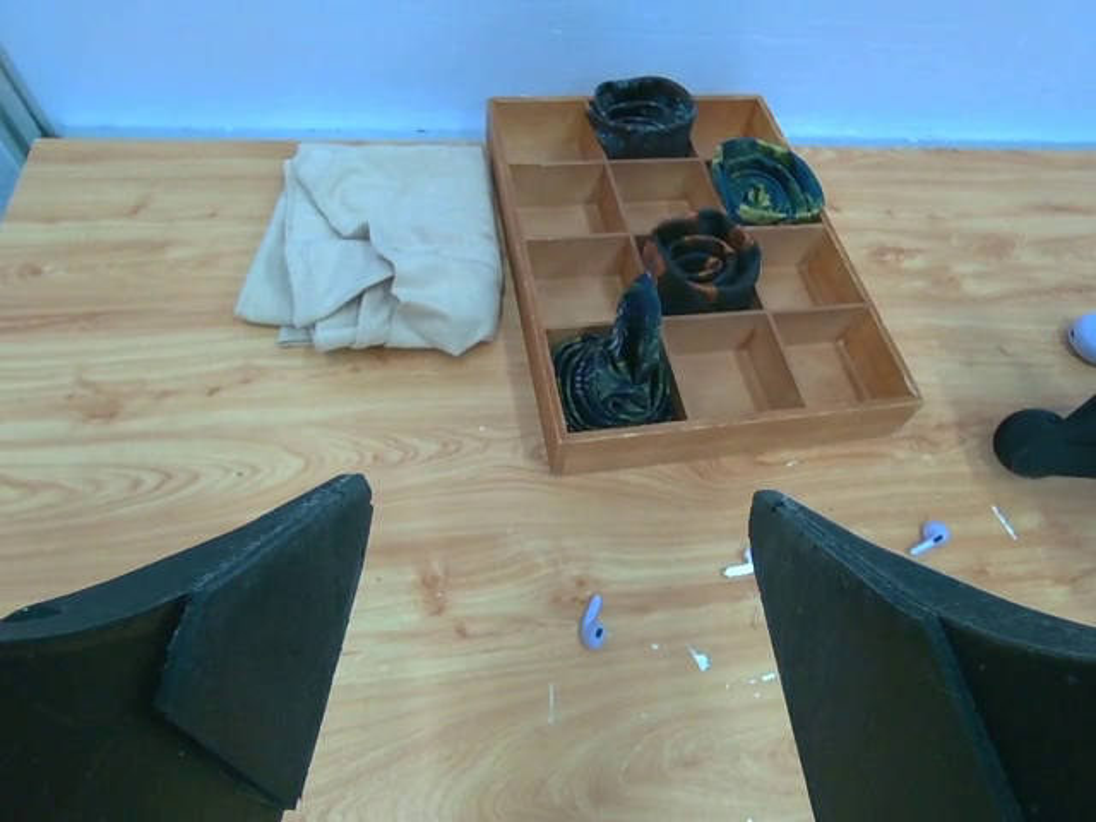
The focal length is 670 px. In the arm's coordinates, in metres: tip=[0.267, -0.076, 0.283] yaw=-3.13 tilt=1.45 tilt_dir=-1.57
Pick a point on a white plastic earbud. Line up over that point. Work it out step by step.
White plastic earbud: pixel (934, 531)
Where the gripper would land: (510, 713)
Offset right in the picture ≈ 0.282 m
Offset up in the picture ≈ 0.124 m
Picture right, in the arm's axes = (cos(yaw), sin(yaw)) = (cos(-3.13), sin(-3.13)) = (-1.000, -0.012)
Picture up, in the arm's axes = (-sin(yaw), cos(yaw)) = (0.012, -1.000)
Move = offset right × picture right + offset up × picture up = 0.282 × (-1.000, -0.012) + 0.124 × (0.012, -1.000) = (-0.281, -0.127) m
New position = tip + move = (0.267, -0.076) + (-0.281, -0.127) = (-0.014, -0.203) m
Length of the move = √((-0.281)² + (-0.127)²) = 0.308 m
Lined up to begin with (within 0.02 m)? 0.308 ≥ 0.02, so no
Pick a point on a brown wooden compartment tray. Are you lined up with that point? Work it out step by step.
Brown wooden compartment tray: pixel (834, 363)
Where the gripper would land: (510, 713)
Offset right in the picture ≈ 0.239 m
Offset up in the picture ≈ 0.263 m
Picture right, in the arm's axes = (cos(yaw), sin(yaw)) = (cos(-3.13), sin(-3.13)) = (-1.000, -0.012)
Picture up, in the arm's axes = (-sin(yaw), cos(yaw)) = (0.012, -1.000)
Move = offset right × picture right + offset up × picture up = 0.239 × (-1.000, -0.012) + 0.263 × (0.012, -1.000) = (-0.236, -0.266) m
New position = tip + move = (0.267, -0.076) + (-0.236, -0.266) = (0.031, -0.342) m
Length of the move = √((-0.236)² + (-0.266)²) = 0.356 m
Lined up (within 0.02 m)? 0.356 ≥ 0.02, so no
